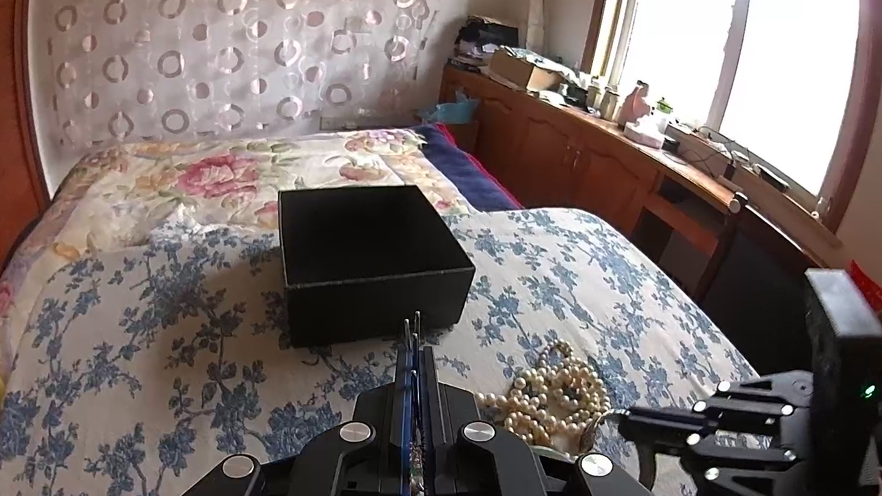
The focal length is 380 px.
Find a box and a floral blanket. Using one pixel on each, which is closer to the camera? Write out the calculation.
Box: at (370, 258), depth: about 33.2 cm
Floral blanket: at (157, 362), depth: about 21.2 cm
Comparison: 21.2 < 33.2
Answer: floral blanket
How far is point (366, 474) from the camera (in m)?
0.067
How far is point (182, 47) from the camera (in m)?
1.408
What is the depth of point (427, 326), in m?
0.277
